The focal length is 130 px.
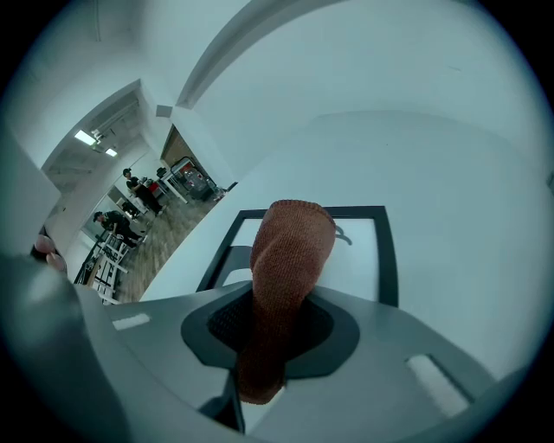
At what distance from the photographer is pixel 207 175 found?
7.410ft

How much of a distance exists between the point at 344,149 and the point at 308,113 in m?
0.61

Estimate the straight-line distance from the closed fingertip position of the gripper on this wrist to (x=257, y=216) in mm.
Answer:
101

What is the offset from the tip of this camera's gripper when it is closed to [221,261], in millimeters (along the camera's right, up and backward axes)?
(-65, -3, -49)

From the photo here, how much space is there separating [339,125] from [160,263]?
239.6 cm

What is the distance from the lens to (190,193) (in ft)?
7.12

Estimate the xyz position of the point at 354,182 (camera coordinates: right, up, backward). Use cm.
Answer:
(11.1, 5.0, -16.9)

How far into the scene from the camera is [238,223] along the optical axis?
19.3 cm

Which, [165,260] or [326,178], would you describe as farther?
[165,260]

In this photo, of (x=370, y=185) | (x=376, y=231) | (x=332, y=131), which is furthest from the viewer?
(x=332, y=131)

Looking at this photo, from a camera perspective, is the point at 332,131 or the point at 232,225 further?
the point at 332,131

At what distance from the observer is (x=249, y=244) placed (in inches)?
6.22

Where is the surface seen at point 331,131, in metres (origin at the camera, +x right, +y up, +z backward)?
(0.168, 0.265, -0.342)

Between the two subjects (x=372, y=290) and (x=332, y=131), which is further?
(x=332, y=131)

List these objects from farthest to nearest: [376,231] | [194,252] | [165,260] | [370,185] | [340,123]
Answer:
[165,260], [340,123], [194,252], [370,185], [376,231]

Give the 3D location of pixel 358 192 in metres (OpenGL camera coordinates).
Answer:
(0.108, 0.034, -0.155)

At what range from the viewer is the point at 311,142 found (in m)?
0.33

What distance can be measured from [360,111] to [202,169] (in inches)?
100.52

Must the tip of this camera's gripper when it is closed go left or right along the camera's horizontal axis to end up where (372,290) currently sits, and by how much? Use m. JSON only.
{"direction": "right", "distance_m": 0.084}

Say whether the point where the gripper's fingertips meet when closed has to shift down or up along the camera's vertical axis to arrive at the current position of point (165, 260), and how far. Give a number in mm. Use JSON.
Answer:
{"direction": "down", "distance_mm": 536}

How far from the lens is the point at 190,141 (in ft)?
4.50

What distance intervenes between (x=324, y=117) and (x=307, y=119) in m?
0.17

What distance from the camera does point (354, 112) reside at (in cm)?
48.4

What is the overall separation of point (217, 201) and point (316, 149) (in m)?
1.87

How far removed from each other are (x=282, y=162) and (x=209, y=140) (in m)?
1.65

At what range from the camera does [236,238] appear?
17.3 centimetres

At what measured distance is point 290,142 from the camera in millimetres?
388
